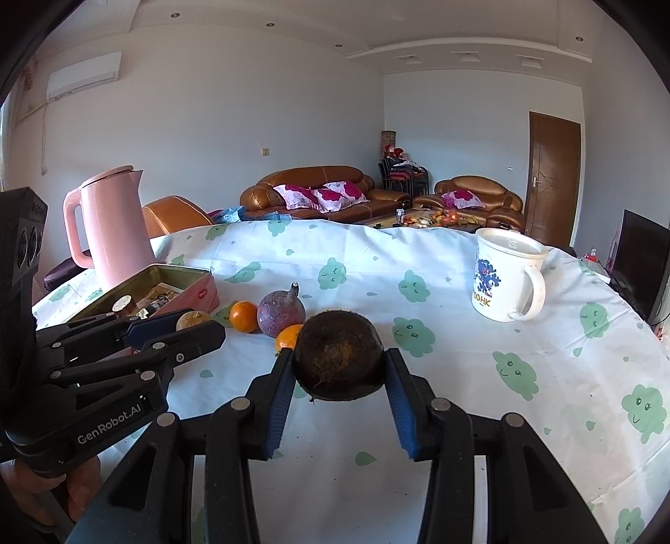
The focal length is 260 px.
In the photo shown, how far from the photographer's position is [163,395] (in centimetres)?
8.5

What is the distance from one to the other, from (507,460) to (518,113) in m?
4.492

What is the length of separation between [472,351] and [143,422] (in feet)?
0.880

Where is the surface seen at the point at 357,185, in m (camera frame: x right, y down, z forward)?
(0.271, -1.440, 3.386)

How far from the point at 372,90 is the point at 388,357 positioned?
4860 mm

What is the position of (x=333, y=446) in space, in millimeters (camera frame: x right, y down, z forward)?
(-3, 109, 153)

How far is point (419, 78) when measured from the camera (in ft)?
10.328

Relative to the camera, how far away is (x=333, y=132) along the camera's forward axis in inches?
127.08

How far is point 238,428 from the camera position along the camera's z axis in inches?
2.57

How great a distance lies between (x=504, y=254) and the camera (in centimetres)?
23.5

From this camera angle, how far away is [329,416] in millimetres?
177

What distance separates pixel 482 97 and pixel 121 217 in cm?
456.0

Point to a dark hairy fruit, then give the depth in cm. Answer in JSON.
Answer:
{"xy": [338, 352], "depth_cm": 10.8}

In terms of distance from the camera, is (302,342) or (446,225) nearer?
(302,342)

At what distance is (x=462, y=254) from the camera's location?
36.2 cm

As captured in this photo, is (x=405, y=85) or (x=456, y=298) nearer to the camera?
(x=456, y=298)

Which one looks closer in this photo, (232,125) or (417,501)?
(417,501)

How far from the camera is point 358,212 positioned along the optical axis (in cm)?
268.7
